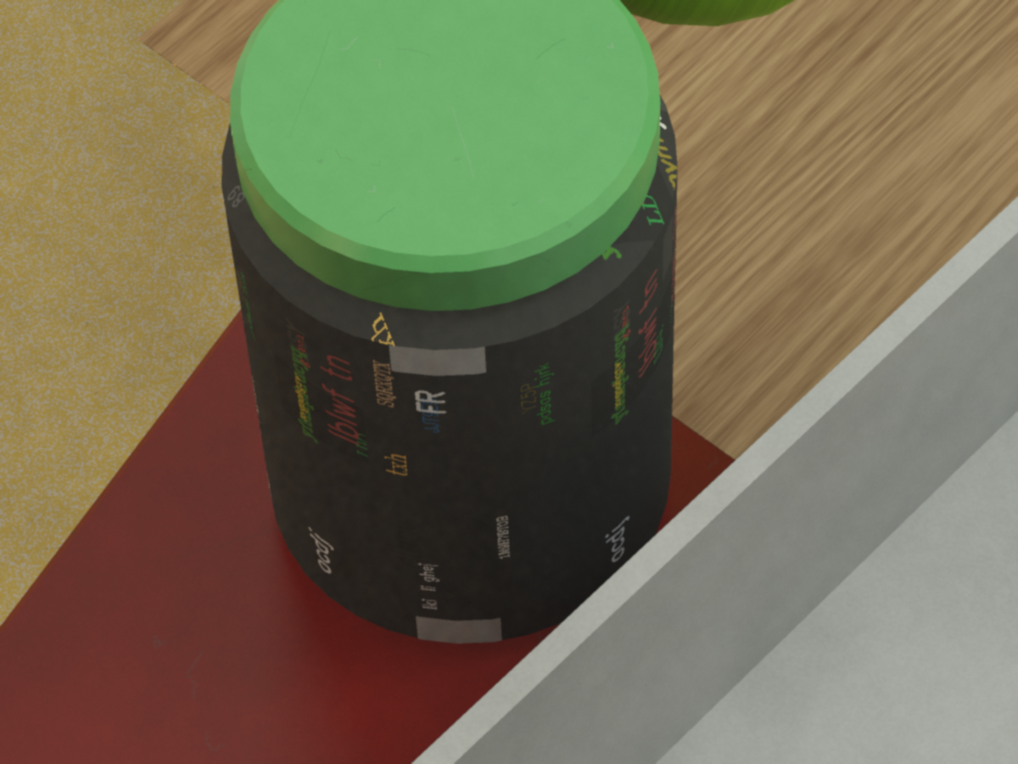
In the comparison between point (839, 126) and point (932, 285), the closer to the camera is point (932, 285).
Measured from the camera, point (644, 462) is 652 mm away.
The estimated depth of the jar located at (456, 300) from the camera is 580 mm.
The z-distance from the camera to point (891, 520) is 680 mm.
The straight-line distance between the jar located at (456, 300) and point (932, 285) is 99 mm.
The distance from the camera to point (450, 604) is 658 mm.
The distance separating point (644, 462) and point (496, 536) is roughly 34 mm.
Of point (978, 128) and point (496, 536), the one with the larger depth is point (978, 128).
